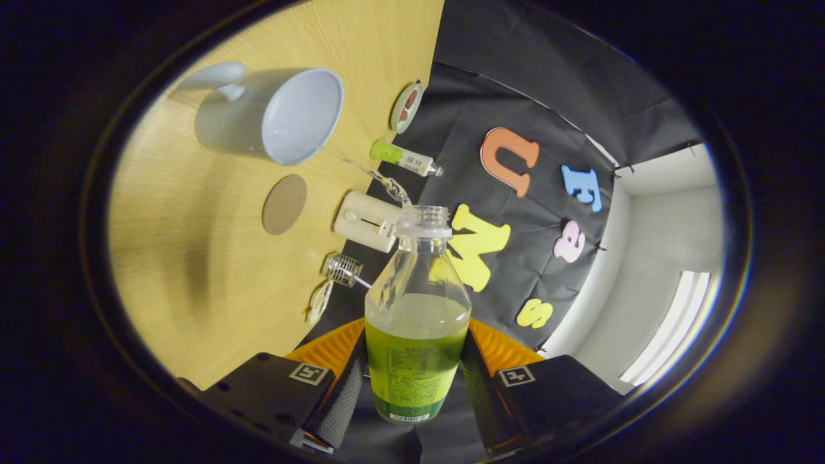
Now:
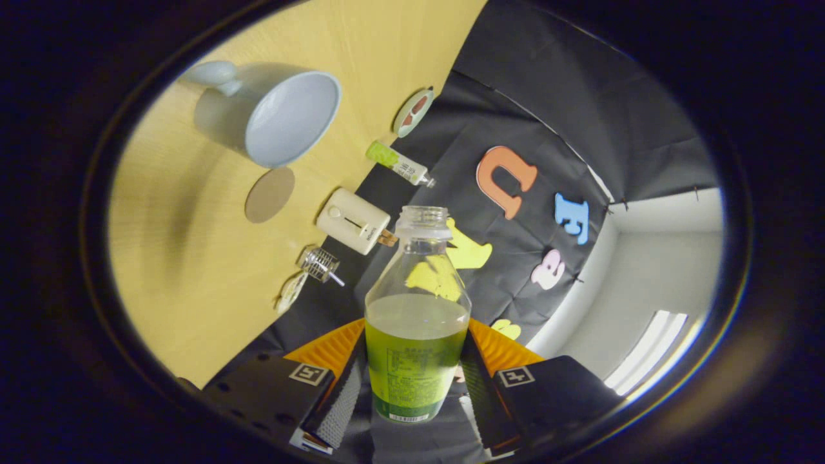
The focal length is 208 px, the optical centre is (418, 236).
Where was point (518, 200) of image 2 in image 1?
[526, 176]
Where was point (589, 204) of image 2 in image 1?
[596, 171]
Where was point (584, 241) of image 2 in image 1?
[599, 208]
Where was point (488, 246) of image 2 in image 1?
[506, 227]
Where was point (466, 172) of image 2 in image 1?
[470, 157]
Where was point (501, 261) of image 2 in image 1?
[522, 240]
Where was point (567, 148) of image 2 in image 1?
[562, 120]
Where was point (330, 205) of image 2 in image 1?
[345, 209]
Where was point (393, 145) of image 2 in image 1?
[394, 142]
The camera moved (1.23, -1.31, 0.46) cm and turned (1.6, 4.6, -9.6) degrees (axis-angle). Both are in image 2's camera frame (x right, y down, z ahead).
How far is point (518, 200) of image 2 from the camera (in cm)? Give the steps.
Match in image 1: (526, 176)
Lens distortion: too large to triangulate
Depth ≈ 90.5 cm
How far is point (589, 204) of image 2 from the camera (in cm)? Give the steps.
Match in image 1: (596, 171)
Lens distortion: too large to triangulate
Depth ≈ 100.3 cm
